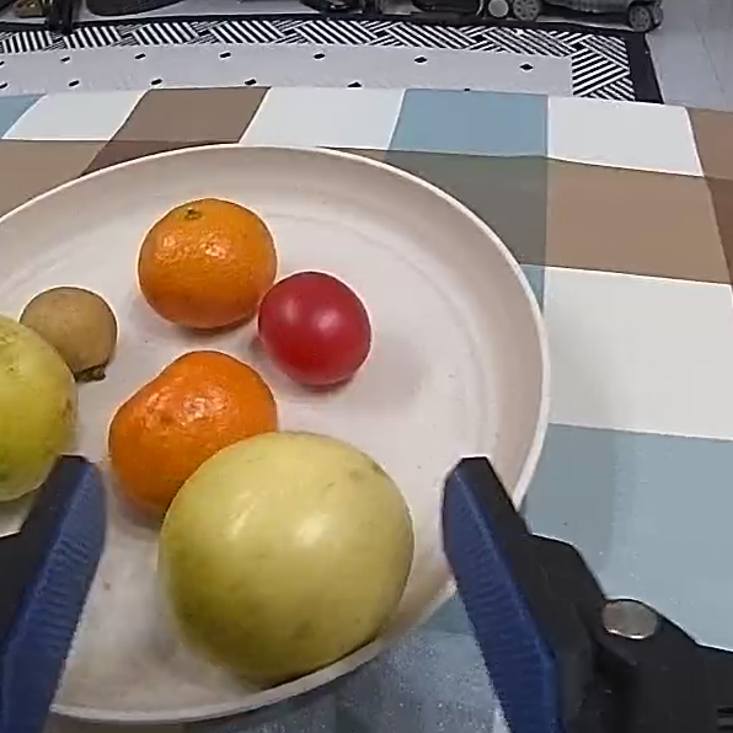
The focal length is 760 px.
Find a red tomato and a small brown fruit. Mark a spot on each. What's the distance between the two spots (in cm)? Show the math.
Red tomato: at (315, 328), depth ≈ 19.6 cm
Small brown fruit: at (69, 328), depth ≈ 21.1 cm
Difference in the image plane ≈ 6.9 cm
Depth difference = 21.1 - 19.6 = 1.5 cm
Straight-line distance = √(difference in the image plane² + depth difference²) = √(6.9² + 1.5²) = 7.1 cm
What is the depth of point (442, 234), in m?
0.23
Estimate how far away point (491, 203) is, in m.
0.27
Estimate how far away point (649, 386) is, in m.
0.20
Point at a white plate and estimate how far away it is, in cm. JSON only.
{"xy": [472, 277], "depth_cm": 21.4}
